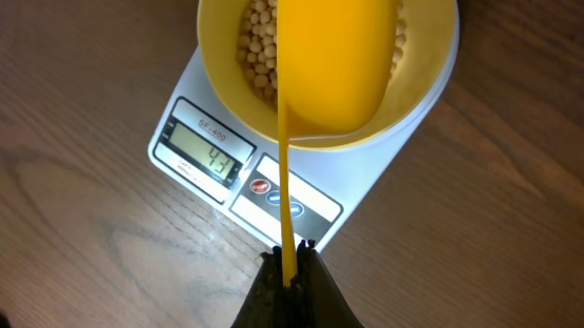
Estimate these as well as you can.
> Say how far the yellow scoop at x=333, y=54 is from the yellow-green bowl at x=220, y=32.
The distance is about 0.102 m.
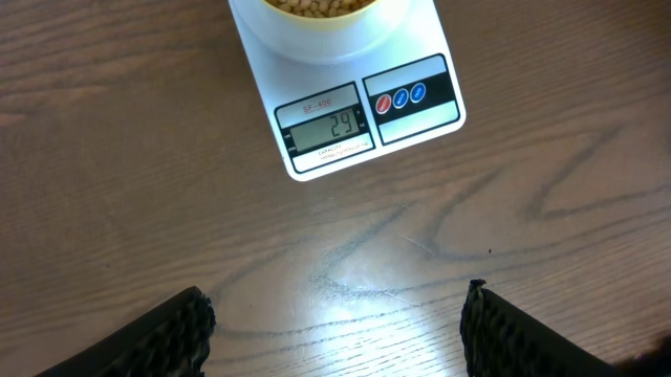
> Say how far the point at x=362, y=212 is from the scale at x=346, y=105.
The distance is about 0.089 m.
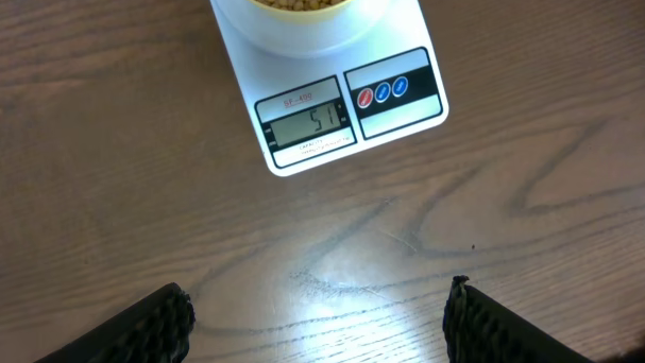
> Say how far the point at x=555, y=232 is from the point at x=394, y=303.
The distance is about 0.149 m.
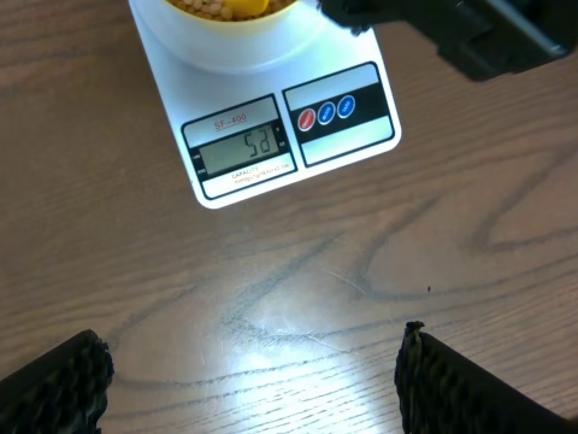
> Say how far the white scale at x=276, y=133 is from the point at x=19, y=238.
The distance is about 0.204 m.
